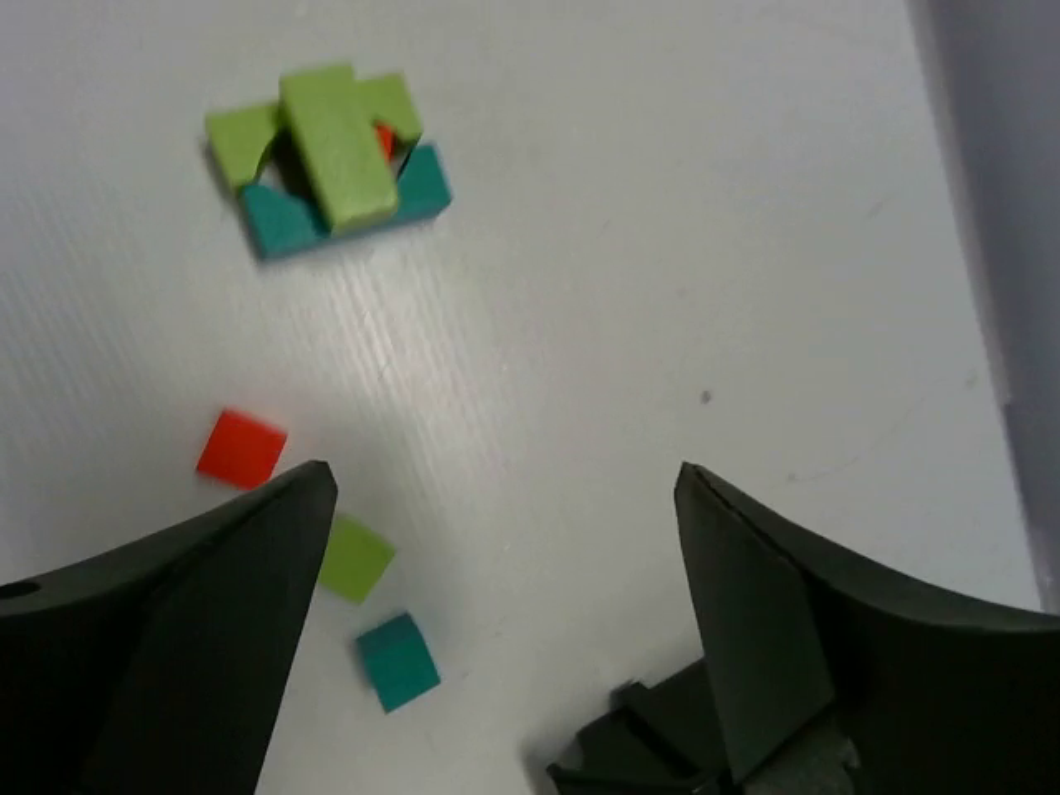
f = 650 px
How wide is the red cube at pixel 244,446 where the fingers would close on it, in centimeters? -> 2.5 centimeters
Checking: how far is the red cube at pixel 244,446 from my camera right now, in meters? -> 0.235 meters
